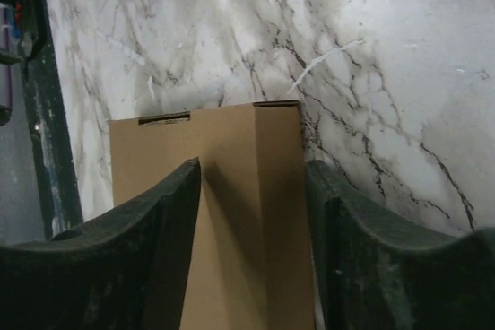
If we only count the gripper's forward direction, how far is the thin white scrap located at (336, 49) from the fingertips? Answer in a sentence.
The approach depth from the fingertips to the thin white scrap located at (336, 49) is about 3.3 centimeters.
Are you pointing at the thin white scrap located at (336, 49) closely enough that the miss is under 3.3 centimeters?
no
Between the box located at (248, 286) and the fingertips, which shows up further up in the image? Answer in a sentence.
The fingertips are further up in the image.
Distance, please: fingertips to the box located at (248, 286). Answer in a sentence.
Measured at the fingertips, my distance to the box is 4.8 centimeters.
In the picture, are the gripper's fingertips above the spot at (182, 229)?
Yes.
